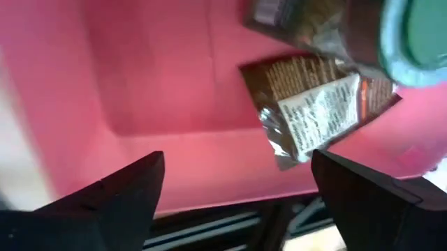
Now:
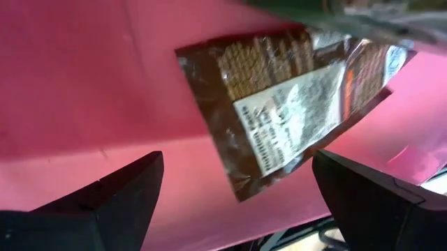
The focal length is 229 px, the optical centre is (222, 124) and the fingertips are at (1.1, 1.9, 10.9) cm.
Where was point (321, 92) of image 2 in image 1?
[342, 96]
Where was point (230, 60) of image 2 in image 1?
[275, 72]
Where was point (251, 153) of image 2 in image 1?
[290, 137]
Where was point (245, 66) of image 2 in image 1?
[285, 77]
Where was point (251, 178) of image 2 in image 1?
[289, 155]
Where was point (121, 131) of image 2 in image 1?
[197, 121]
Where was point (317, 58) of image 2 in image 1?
[338, 71]
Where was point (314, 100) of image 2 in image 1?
[337, 102]
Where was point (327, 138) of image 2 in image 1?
[348, 130]
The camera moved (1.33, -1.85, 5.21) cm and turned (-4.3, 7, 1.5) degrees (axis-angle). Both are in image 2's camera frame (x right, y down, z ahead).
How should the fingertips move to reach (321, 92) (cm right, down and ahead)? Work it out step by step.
Same point in image 1: (342, 96)
Lens distortion: small
Corrected for the turn = (342, 96) rotated by (4.3, -7, -1.5) degrees = (309, 78)
Parallax in y = 78 - 92 = -14 px
Pixels from centre = 78 - 124 = -46 px
Depth = (focal length × move down - pixels from centre × move ahead) / parallax = (229 × (-1.85) - (-46) × 5.21) / (-14) = (-423.65 - (-239.66)) / (-14) = -183.99 / (-14) = 13.1 cm
Right of the camera = (x - centre x) × depth / focal length = (321 - 222) × 13.1 / 229 = 5.7 cm
Down from the camera = (y - centre y) × depth / focal length = (92 - 124) × 13.1 / 229 = -1.8 cm
From the fingertips = (right, down, depth) - fingertips = (5.7, -1.8, 13.1) - (1.1, 1.9, 10.9) = (4.6, -3.7, 2.2) cm
If I closed now, would that point be between the fingertips? no
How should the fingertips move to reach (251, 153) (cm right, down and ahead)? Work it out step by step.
Same point in image 1: (290, 137)
Lens distortion: small
Corrected for the turn = (290, 137) rotated by (4.3, -7, -1.5) degrees = (260, 118)
Parallax in y = 118 - 153 = -35 px
Pixels from centre = 118 - 124 = -6 px
Depth = (focal length × move down - pixels from centre × move ahead) / parallax = (229 × (-1.85) - (-6) × 5.21) / (-35) = (-423.65 - (-31.26)) / (-35) = -392.39 / (-35) = 11.2 cm
Right of the camera = (x - centre x) × depth / focal length = (251 - 222) × 11.2 / 229 = 1.4 cm
Down from the camera = (y - centre y) × depth / focal length = (153 - 124) × 11.2 / 229 = 1.4 cm
From the fingertips = (right, down, depth) - fingertips = (1.4, 1.4, 11.2) - (1.1, 1.9, 10.9) = (0.3, -0.5, 0.3) cm
If I closed now, would that point be between the fingertips? yes
